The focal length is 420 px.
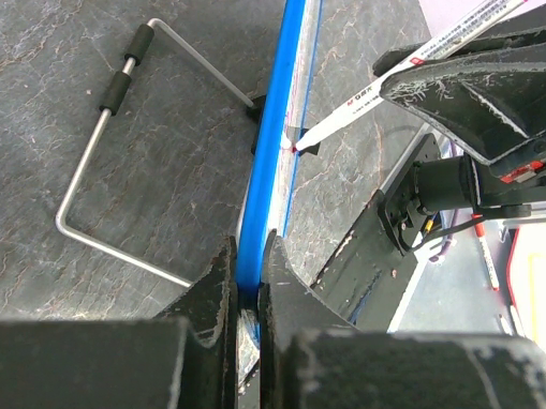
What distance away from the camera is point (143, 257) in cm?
25.2

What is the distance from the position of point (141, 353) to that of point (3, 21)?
0.781 ft

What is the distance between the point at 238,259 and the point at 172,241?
0.17 metres

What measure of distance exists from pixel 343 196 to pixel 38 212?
287mm

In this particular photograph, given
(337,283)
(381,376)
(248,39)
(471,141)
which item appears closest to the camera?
(381,376)

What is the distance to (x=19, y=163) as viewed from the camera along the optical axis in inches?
8.12

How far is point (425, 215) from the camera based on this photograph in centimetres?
52.8

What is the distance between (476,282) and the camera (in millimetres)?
667

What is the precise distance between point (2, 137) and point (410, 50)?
8.00 inches

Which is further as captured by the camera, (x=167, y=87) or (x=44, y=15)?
(x=167, y=87)

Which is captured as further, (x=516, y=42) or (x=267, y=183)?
(x=516, y=42)

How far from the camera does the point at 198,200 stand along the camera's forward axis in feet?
0.95

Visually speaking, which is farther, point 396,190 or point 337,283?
point 396,190

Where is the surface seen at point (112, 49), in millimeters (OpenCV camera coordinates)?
(-99, -95, 252)

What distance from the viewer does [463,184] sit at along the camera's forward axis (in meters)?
0.48

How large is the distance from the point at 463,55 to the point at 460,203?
0.34 meters

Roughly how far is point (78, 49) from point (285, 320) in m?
0.22

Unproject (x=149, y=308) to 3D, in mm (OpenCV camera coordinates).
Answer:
(-74, 63, 251)

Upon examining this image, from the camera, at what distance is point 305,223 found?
0.37 meters

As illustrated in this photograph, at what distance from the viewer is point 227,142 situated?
316 millimetres

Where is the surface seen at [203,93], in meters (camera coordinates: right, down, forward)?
(-0.051, -0.081, 0.302)

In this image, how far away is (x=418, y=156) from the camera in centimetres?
54.5

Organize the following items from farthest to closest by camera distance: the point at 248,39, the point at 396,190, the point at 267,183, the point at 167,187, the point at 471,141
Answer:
the point at 396,190, the point at 248,39, the point at 167,187, the point at 471,141, the point at 267,183
